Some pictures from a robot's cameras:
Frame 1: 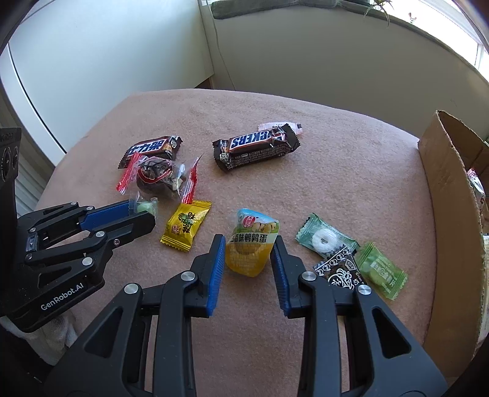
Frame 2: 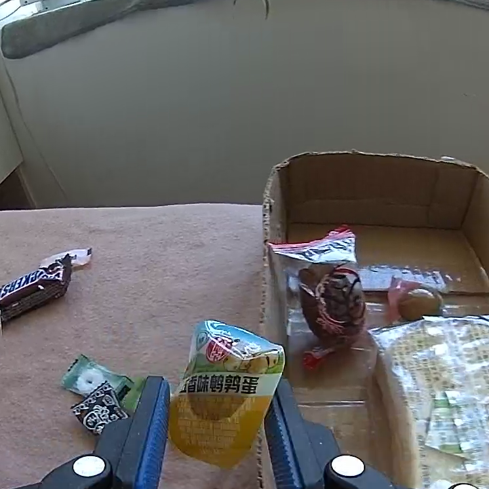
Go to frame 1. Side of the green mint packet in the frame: right.
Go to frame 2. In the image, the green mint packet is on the left.
